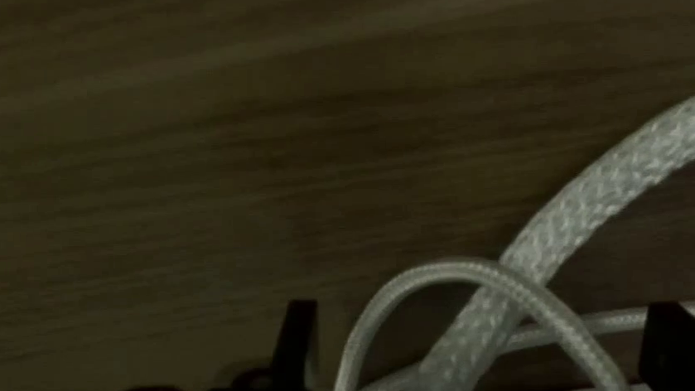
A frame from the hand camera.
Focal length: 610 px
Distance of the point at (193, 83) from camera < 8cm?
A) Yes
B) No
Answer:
B
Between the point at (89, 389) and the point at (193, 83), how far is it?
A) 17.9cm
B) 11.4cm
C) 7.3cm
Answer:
B
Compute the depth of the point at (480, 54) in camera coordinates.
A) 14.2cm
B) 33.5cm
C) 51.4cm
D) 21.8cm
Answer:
A
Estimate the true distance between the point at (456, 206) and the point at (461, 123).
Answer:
2.4cm
